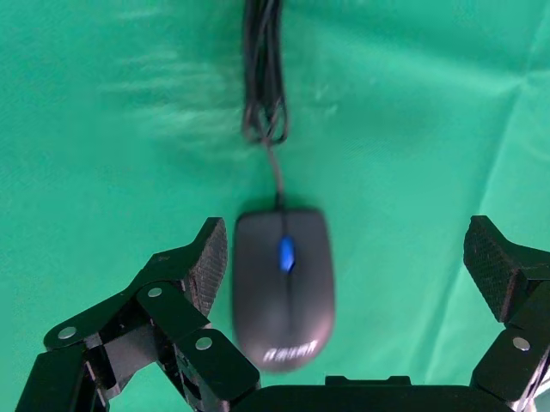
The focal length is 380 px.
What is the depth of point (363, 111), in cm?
19.4
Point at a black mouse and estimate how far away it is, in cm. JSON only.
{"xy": [282, 249], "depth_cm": 18.7}
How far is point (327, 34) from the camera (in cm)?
17.7
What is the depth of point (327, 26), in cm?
17.5
